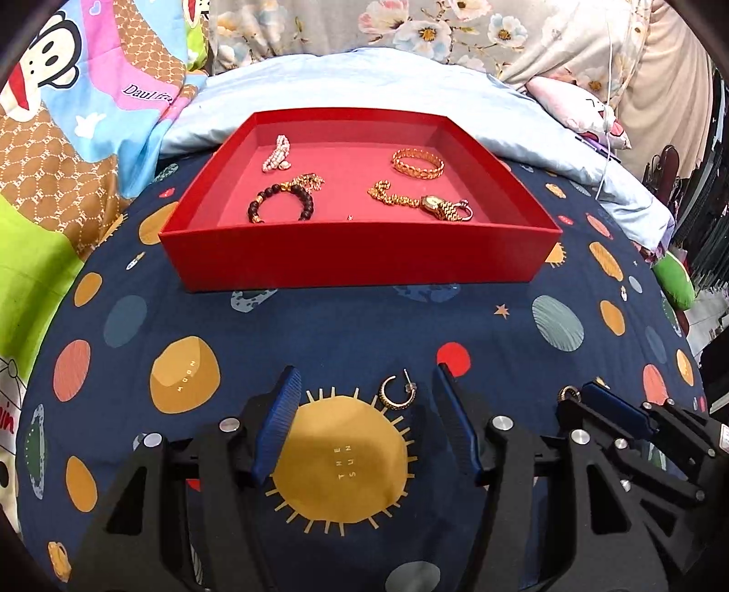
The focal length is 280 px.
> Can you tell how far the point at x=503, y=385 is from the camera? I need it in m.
0.135 metres.
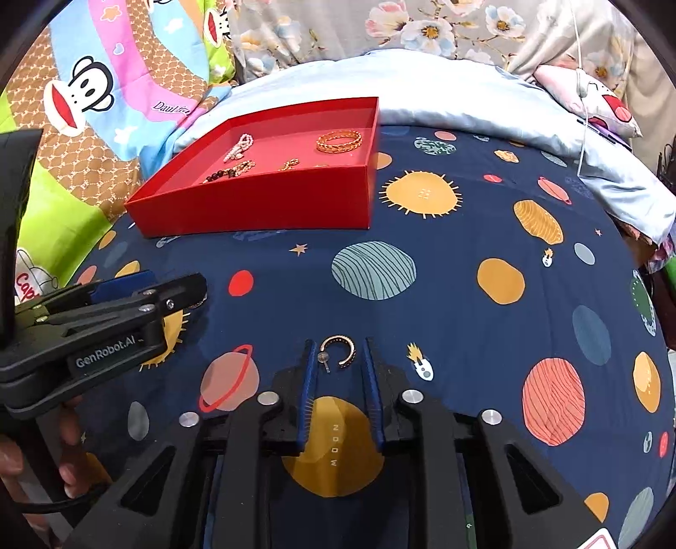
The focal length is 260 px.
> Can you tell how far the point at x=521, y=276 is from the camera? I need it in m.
0.142 metres.
